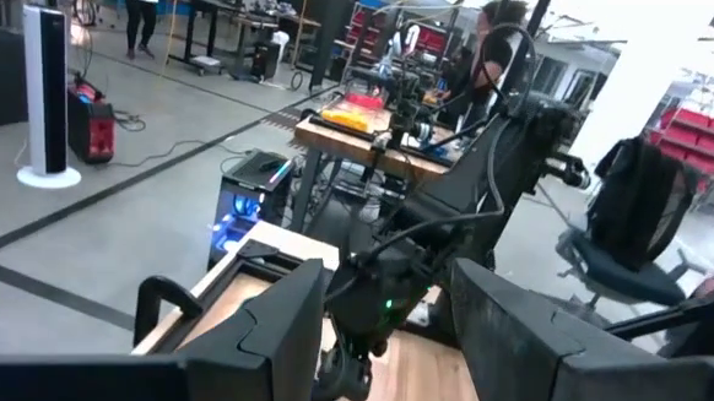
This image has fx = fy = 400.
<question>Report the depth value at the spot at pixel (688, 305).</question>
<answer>Around 0.58 m.</answer>
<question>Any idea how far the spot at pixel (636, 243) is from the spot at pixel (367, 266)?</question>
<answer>Around 2.29 m.</answer>
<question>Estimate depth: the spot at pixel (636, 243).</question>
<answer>Around 2.12 m.</answer>
